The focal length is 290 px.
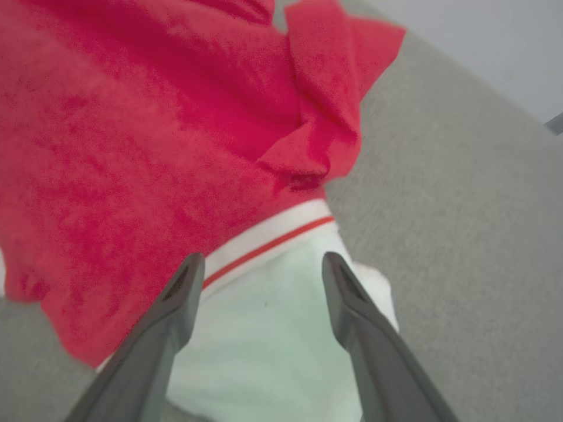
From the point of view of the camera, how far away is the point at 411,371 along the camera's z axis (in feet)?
0.216

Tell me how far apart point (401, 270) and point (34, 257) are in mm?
204

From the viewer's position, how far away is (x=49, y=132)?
0.492ft

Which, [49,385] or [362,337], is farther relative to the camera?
[49,385]

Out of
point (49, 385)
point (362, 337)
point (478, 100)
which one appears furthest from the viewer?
point (478, 100)

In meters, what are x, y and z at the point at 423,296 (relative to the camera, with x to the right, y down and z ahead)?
(0.084, 0.051, 0.181)

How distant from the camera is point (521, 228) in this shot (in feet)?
0.743

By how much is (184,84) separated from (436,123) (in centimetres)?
18.8

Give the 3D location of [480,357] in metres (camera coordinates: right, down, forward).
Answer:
(0.120, 0.089, 0.182)

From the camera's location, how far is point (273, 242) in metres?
0.155

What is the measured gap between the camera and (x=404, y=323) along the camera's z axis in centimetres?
17.4

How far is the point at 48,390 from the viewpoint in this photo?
0.127 meters

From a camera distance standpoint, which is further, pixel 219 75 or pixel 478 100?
pixel 478 100

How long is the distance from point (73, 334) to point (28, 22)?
0.644ft

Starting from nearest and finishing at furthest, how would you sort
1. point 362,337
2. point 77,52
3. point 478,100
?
point 362,337
point 77,52
point 478,100

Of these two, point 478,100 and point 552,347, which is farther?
point 478,100

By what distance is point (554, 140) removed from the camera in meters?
0.286

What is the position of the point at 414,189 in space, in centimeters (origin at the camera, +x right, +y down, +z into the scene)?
(8.8, -1.4, 20.3)

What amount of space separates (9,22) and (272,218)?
209 mm

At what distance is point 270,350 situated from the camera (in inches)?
5.63

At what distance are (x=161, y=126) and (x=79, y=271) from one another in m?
0.091

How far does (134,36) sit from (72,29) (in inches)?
1.68

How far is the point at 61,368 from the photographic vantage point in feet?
0.426
